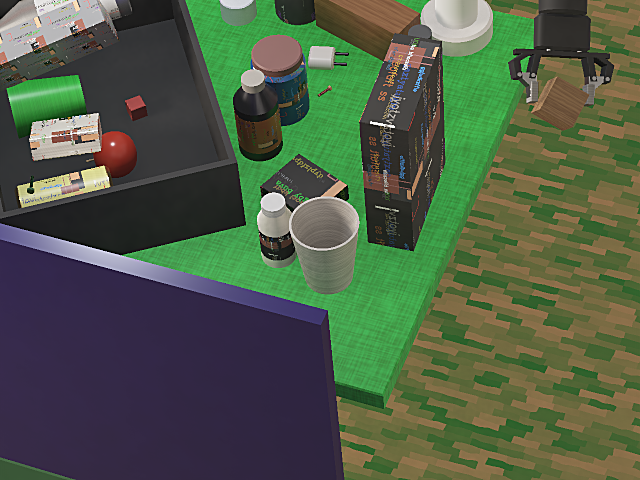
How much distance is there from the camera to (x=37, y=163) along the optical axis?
283.7 centimetres

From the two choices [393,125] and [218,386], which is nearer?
[218,386]

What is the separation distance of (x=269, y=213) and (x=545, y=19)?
47.5cm

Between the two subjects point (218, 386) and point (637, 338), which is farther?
point (637, 338)

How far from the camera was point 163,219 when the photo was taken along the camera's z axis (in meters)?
2.70

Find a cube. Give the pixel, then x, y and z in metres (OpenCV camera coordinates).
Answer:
[136,108], at (-0.242, -0.174, 2.860)

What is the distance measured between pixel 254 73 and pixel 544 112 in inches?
21.07

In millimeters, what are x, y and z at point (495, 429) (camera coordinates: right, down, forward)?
(273, 294, 3366)

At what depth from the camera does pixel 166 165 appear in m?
2.82

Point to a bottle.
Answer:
(275,232)

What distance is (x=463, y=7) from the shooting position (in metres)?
2.87

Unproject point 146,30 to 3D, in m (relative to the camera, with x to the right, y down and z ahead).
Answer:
(-0.239, -0.288, 2.983)

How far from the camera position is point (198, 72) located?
9.201 ft

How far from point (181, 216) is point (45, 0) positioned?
35.7 cm

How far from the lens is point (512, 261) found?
11.734 ft

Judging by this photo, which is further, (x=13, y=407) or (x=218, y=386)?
(x=13, y=407)

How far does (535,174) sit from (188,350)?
1481mm

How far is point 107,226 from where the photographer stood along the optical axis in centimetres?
268.5

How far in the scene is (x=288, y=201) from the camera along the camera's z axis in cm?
273.6
